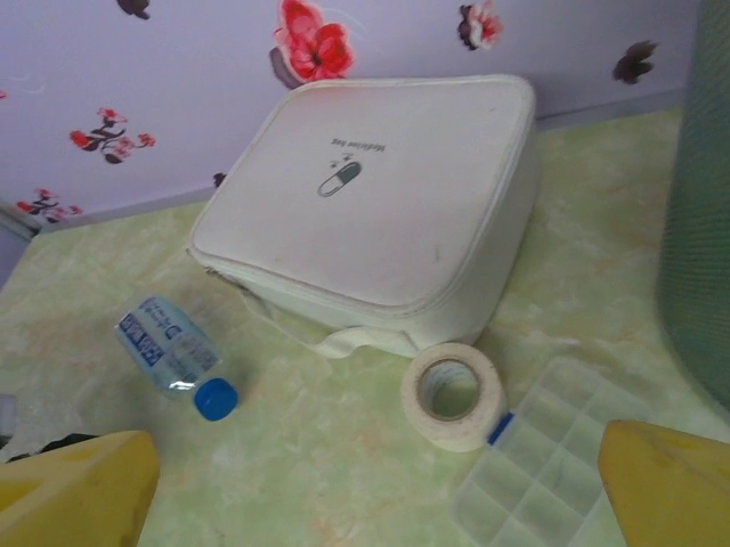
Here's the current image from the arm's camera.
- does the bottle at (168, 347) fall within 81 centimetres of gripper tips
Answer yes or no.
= Yes.
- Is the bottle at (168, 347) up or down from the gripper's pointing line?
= down
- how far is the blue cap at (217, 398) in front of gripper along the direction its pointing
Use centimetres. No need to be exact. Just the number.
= 22
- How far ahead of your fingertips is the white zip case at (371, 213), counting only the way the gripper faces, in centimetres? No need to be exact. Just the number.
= 24
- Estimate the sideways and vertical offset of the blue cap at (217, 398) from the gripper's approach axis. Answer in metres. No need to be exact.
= left: 0.12 / down: 0.17
